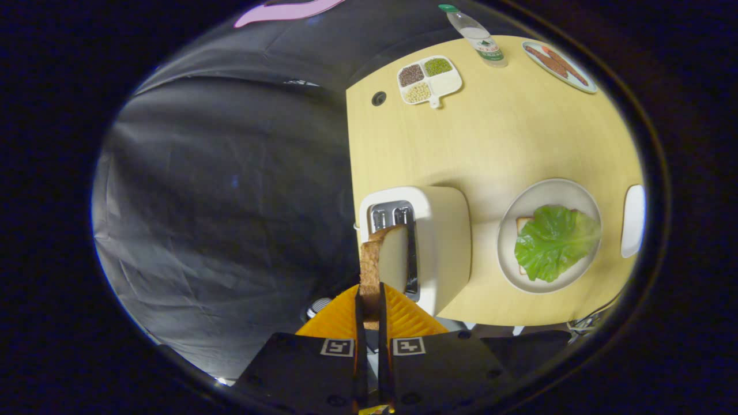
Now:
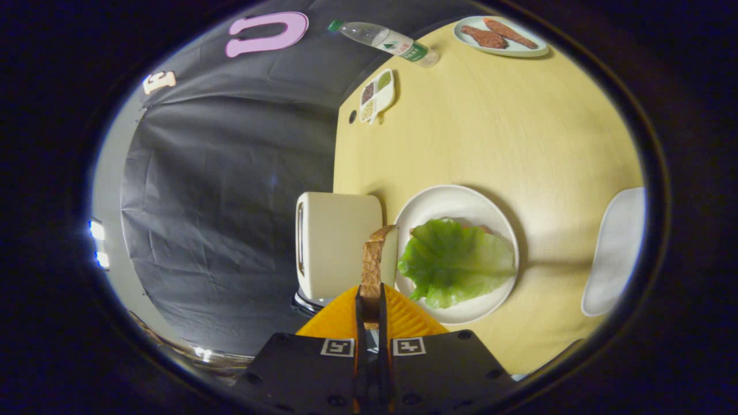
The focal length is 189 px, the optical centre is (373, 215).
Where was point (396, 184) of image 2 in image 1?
[481, 175]
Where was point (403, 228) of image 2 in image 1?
[509, 222]
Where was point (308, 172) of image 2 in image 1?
[303, 162]
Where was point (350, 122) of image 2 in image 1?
[376, 104]
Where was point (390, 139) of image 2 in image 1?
[462, 127]
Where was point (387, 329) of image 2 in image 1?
on the gripper
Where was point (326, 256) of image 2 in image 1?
[451, 270]
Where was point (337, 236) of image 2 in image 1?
[455, 241]
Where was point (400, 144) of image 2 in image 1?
[479, 134]
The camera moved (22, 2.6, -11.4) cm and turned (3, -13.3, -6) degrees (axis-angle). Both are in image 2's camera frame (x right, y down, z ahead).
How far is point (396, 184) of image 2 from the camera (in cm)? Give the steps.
In image 1: (481, 175)
Lens distortion: too large to triangulate
Depth by eye: about 36.2 cm
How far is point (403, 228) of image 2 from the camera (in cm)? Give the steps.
In image 1: (509, 222)
Lens distortion: too large to triangulate
Depth by eye: about 30.7 cm
